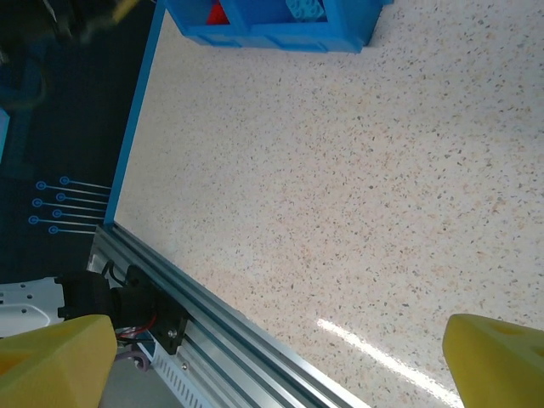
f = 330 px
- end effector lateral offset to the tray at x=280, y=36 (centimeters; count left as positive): -0.5
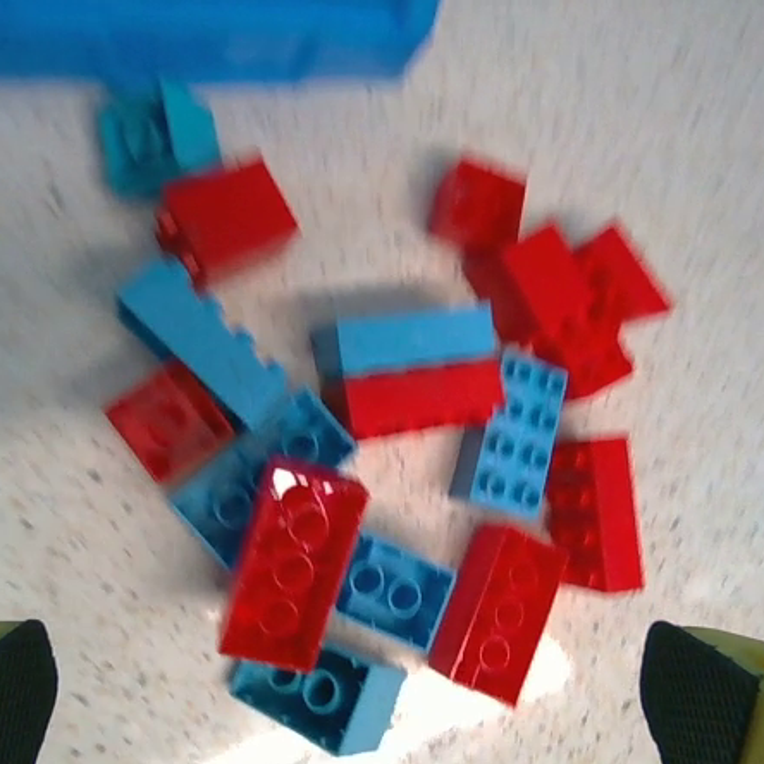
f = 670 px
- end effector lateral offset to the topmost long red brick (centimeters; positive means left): 1.8
